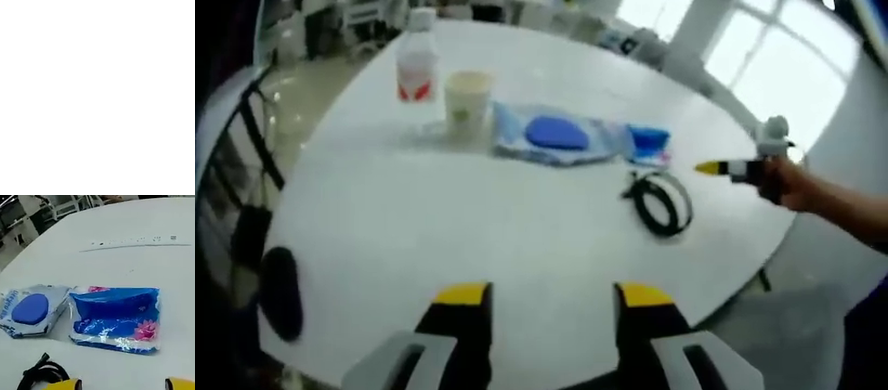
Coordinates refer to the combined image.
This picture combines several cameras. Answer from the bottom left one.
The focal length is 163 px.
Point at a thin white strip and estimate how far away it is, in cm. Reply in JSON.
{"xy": [135, 244], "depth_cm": 37.2}
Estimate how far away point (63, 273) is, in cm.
36.6
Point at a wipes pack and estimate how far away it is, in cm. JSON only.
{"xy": [31, 309], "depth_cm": 28.5}
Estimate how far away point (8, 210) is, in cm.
337.1
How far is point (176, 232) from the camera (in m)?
0.378
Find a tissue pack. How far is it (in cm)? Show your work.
Pixel: (118, 318)
Opposite edges: (113, 349), (114, 288)
Size in pixels = √((114 - 113)² + (349 - 288)²) = 61 px
Physical size ≈ 8.0 cm
Depth = focal length × physical size / size in pixels = 163 × 8.0 / 61 = 21.4 cm
